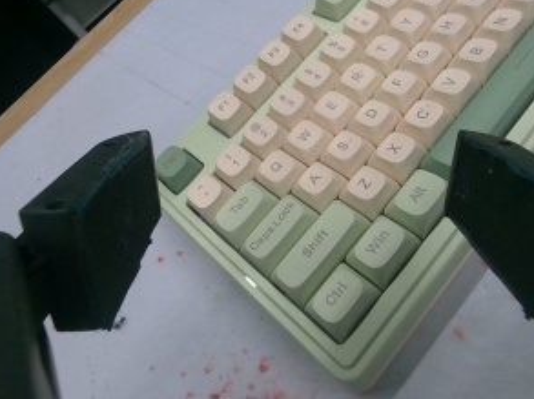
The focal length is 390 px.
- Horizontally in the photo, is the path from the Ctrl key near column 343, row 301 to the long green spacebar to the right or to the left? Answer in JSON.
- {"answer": "right"}
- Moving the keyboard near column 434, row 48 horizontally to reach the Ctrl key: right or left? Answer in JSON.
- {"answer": "left"}
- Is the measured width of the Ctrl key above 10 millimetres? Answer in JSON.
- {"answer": true}
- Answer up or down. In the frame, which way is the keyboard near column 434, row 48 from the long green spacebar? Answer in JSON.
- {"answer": "up"}
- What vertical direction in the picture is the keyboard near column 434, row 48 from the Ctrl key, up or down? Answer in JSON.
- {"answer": "up"}
